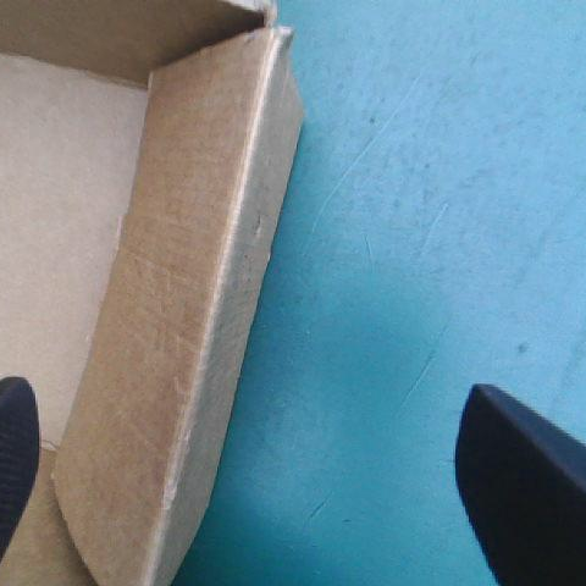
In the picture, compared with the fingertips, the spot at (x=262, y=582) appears lower.
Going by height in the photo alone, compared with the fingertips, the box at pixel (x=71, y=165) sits higher.
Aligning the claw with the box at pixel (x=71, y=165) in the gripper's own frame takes 8.5 centimeters left and 1.4 centimeters up.
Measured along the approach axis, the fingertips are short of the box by 19.0 centimeters.
